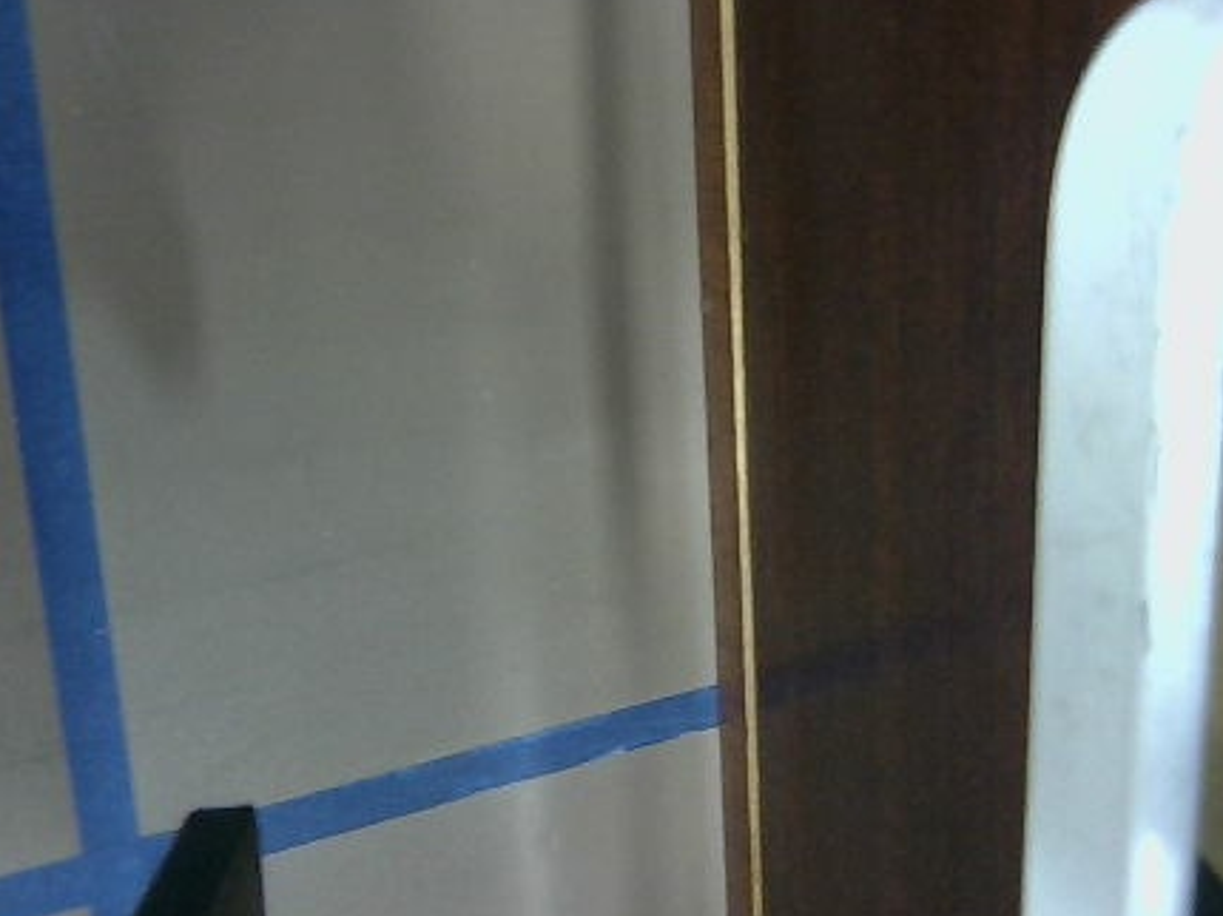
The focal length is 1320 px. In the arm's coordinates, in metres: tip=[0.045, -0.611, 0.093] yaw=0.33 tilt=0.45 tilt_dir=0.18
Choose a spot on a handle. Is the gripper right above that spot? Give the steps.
Handle: pixel (1130, 519)
Going straight down, the gripper lands at: (395, 583)
Error right in the image ≈ 0.032 m
Error up in the image ≈ 0.044 m
Image right, in the arm's axes = (cos(yaw), sin(yaw)) = (cos(0.33), sin(0.33)) = (0.946, 0.324)
Image up, in the arm's axes = (-sin(yaw), cos(yaw)) = (-0.324, 0.946)
Move = error right × image right + error up × image up = 0.032 × (0.946, 0.324) + 0.044 × (-0.324, 0.946) = (0.016, 0.052) m
Goal = tip + move = (0.045, -0.611) + (0.016, 0.052) = (0.061, -0.559) m
Distance to move = √(0.016² + 0.052²) = 0.054 m
Lined up (within 0.02 m)? 0.054 ≥ 0.02, so no
